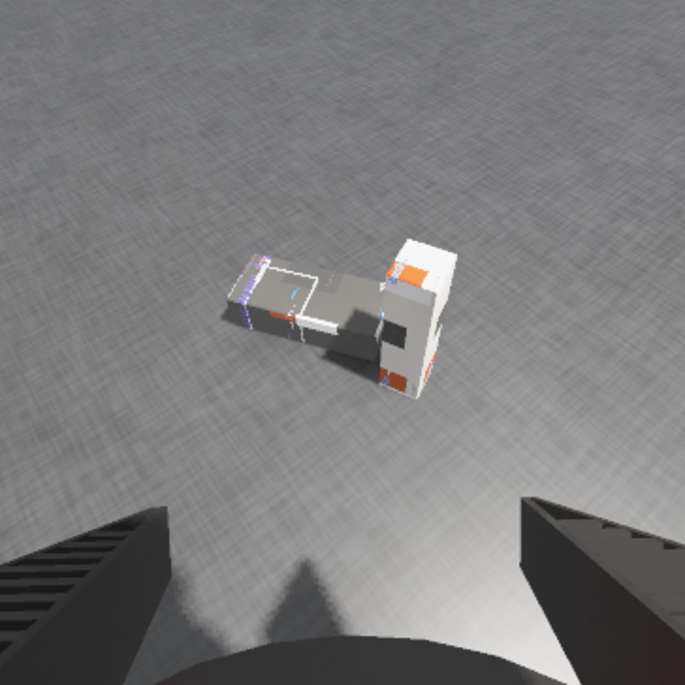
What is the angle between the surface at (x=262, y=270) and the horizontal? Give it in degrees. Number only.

0

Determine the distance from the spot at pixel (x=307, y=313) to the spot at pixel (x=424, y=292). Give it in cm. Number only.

9.9

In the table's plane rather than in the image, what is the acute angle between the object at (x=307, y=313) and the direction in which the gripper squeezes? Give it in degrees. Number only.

20

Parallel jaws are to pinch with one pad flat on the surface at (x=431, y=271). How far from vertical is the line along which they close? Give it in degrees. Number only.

1

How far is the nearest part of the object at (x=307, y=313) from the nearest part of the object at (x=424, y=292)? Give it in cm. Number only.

0.9

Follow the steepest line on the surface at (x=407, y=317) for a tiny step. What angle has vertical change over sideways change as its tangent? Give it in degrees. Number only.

90

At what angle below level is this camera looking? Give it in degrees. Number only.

56

